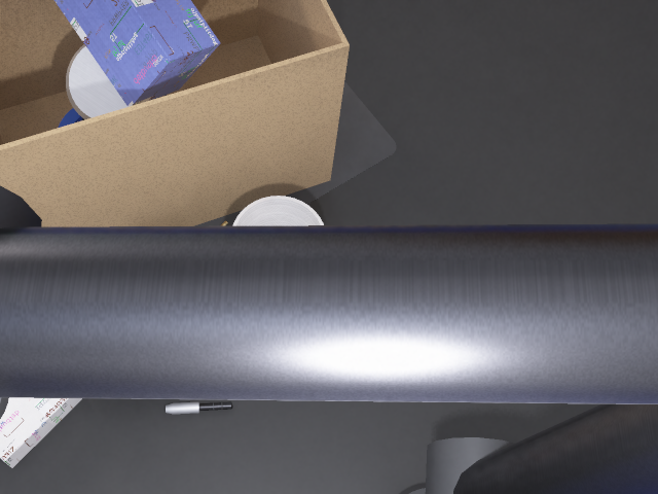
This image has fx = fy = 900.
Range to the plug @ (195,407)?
80.2 centimeters

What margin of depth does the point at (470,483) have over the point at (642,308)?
31.0 centimeters

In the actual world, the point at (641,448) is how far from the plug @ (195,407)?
48.7 centimeters

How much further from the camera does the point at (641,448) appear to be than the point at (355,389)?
13.1 centimeters

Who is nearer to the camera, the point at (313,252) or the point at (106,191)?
the point at (313,252)

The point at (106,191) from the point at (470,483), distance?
40.1 centimeters

